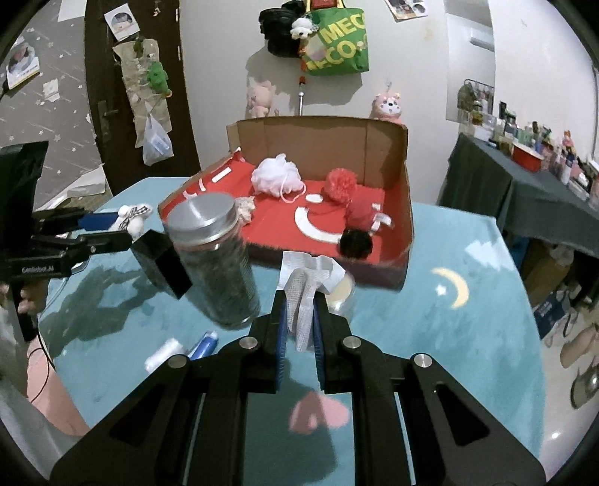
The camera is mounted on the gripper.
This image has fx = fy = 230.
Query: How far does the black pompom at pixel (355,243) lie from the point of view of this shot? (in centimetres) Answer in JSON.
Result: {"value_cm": 27.2}
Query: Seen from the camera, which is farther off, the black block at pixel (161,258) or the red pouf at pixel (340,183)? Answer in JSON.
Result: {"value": "red pouf"}
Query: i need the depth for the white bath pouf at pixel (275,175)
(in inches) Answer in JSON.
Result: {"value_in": 15.5}
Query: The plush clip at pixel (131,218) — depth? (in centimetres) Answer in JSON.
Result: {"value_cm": 16.9}
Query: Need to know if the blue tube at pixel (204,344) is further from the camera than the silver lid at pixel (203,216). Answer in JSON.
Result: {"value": true}
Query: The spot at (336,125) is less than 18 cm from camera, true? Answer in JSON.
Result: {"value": false}
